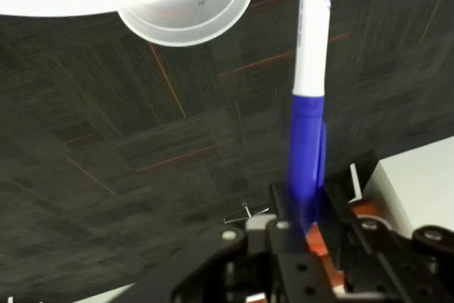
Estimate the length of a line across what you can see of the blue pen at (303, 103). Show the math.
Real size: about 1.2 cm
Opposite edges: (291, 103), (323, 105)
Size in the image = sqrt((323 - 291)^2 + (105 - 103)^2) = 32 px
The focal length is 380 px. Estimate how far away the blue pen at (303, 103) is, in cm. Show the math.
Depth = focal length * real size / size in the image = 380 * 1.2 / 32 = 14.2 cm
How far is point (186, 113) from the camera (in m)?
1.918
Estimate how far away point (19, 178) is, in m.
2.005
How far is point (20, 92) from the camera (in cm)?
146.1
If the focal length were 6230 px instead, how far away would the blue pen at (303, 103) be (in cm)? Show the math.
Depth = focal length * real size / size in the image = 6230 * 1.2 / 32 = 233.6 cm
